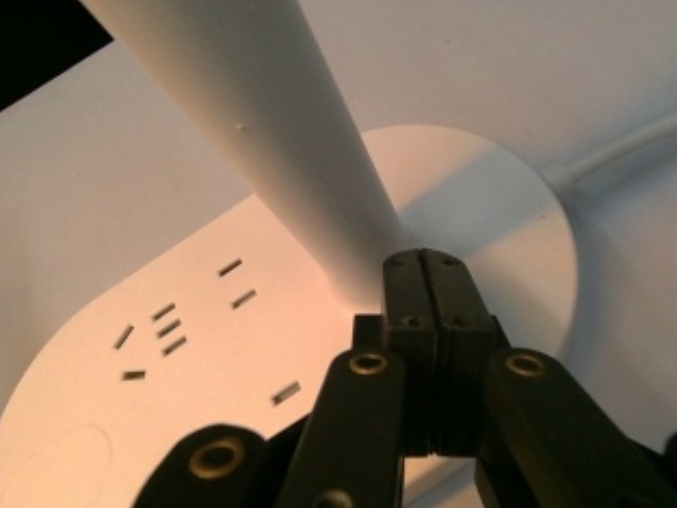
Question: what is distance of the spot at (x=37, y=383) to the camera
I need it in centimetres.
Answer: About 15.1 cm from the camera.

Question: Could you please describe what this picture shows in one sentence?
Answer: A black robotic gripper is held closed in front of a white object with a thick post rising from a rounded, slotted base, with a white cable behind it.

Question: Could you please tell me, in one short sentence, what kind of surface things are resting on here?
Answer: They are resting on a plain, pale, flat surface.

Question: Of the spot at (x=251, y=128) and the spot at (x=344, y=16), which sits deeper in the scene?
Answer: Farther: the spot at (x=344, y=16)

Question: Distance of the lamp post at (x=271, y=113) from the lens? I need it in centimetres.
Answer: Approximately 6.6 cm.

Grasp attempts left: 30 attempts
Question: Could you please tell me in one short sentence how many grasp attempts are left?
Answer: There are 30 grasp attempts left.

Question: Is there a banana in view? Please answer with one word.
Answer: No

